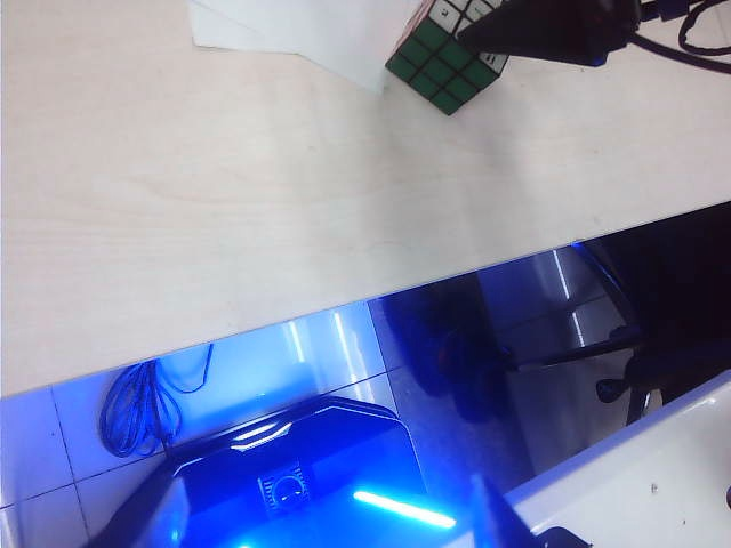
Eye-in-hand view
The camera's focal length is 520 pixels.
The distance between the camera and the surface at (663, 107) comes out to 46.3 cm.
The distance between the camera and the cube located at (440, 63) comes out to 32.6 cm.
The distance between the camera and the surface at (159, 530) comes out to 8.8 cm.
The distance between the camera and the surface at (516, 308) comes out to 125.0 cm.
